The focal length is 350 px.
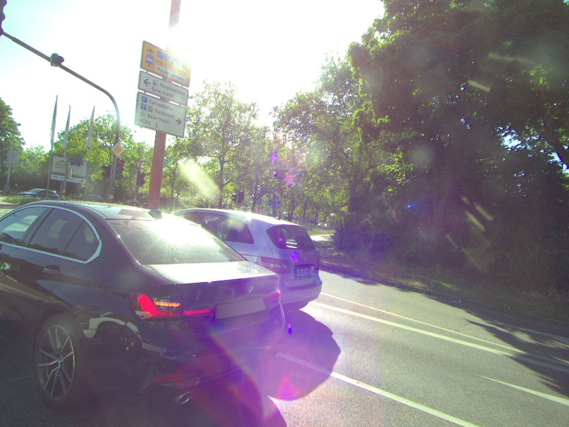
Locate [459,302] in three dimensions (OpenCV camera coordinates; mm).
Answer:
(4922, 2426, 9926)

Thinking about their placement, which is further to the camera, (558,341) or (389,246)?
(389,246)

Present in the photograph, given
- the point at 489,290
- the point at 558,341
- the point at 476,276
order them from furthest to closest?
the point at 476,276, the point at 489,290, the point at 558,341

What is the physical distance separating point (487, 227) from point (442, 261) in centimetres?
240

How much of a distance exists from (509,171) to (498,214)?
171 centimetres

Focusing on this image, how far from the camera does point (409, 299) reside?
369 inches

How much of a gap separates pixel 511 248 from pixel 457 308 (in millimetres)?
4998

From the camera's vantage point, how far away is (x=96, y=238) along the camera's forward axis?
2.64 meters

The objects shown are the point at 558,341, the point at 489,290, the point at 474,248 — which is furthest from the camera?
the point at 474,248

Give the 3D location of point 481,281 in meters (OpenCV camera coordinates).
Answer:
(6.73, 2.23, 12.05)

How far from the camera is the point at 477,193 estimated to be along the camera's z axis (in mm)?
15756

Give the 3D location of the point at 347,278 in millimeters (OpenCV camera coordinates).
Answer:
(2125, 2118, 11842)

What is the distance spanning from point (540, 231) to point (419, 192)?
4.70m

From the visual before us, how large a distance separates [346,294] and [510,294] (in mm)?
5897

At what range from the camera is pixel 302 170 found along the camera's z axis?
31.9 meters

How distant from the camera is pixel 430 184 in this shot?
510 inches

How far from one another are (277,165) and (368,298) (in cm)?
2393

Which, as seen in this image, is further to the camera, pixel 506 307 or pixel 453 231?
pixel 453 231

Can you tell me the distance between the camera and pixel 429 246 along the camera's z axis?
14036 millimetres

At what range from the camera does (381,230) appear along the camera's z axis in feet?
50.2

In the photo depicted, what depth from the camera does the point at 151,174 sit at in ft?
181

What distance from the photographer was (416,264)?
1397cm

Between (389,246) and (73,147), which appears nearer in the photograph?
(389,246)
